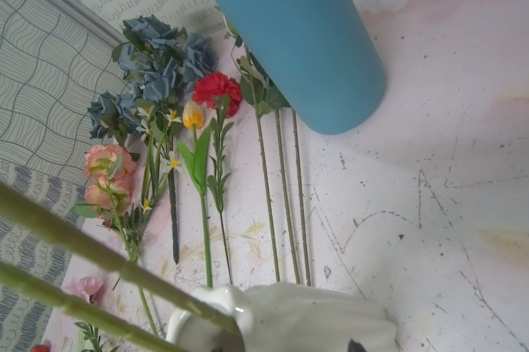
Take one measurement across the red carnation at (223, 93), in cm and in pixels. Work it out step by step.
Actual size ~ 6.4 cm
Opposite edges: (196, 82), (241, 101)
Apparent size = sqrt((241 - 196)**2 + (101 - 82)**2) = 49 px
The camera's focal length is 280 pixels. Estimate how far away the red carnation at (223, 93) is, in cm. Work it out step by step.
Distance from the camera = focal length * actual size / apparent size = 280 * 6.4 / 49 = 36.6 cm
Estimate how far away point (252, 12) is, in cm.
19.5
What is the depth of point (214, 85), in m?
0.39
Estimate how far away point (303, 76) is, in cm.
23.8
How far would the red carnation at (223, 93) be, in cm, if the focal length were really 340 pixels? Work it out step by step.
Distance from the camera = focal length * actual size / apparent size = 340 * 6.4 / 49 = 44.4 cm
